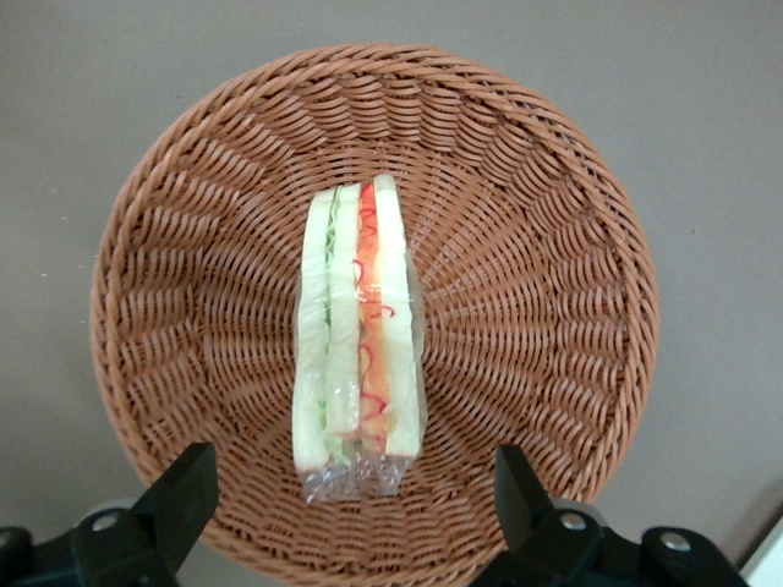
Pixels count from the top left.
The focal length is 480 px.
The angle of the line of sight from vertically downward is 8°.
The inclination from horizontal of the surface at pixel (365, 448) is 14°.
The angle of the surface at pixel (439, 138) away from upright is 28°.
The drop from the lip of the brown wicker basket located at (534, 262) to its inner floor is 48 mm.
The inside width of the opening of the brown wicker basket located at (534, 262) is 271 mm.
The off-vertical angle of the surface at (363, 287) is 49°.
